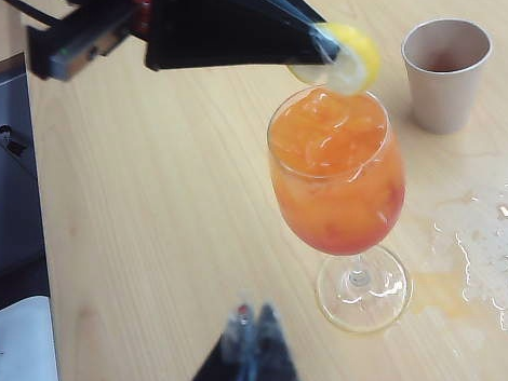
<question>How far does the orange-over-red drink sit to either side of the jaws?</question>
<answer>right: 0.021 m</answer>
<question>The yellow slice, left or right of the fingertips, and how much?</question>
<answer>right: 0.026 m</answer>
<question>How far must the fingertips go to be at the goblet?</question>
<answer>0.151 m</answer>
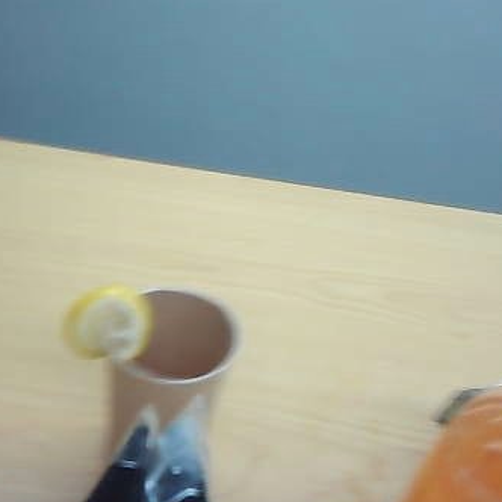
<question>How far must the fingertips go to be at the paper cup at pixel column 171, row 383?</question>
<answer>0.254 m</answer>
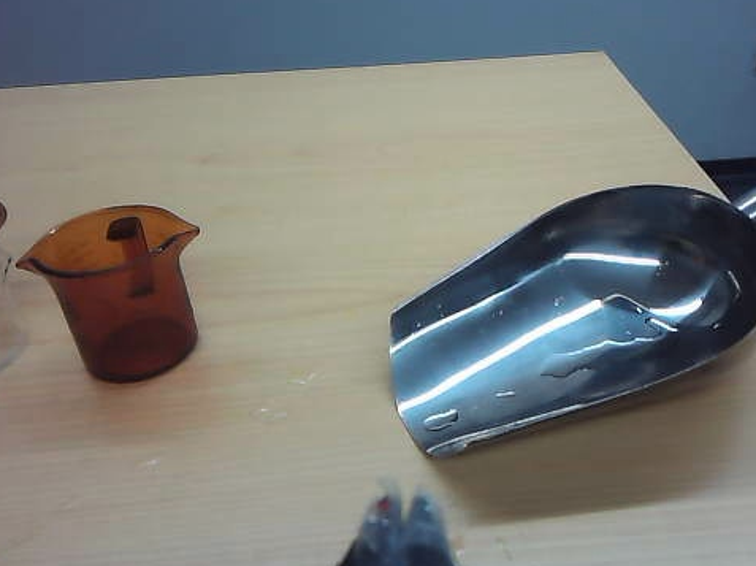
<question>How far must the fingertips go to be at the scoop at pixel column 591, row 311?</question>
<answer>0.238 m</answer>
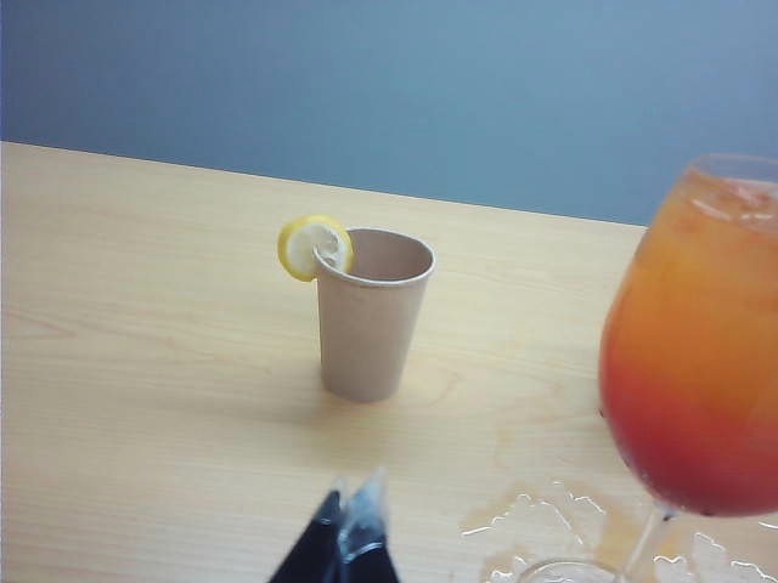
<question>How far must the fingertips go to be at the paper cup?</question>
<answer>0.220 m</answer>
